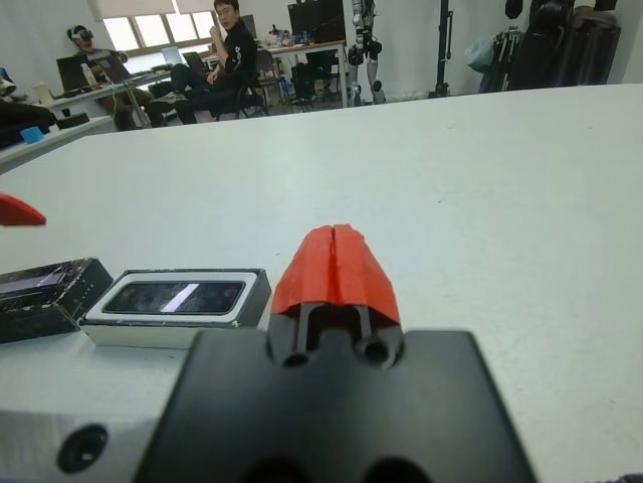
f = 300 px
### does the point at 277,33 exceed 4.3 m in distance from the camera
No.

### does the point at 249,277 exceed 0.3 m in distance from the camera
No.

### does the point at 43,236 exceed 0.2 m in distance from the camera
Yes.

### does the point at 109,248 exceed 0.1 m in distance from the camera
Yes.

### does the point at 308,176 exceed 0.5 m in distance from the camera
No.

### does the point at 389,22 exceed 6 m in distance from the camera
No.

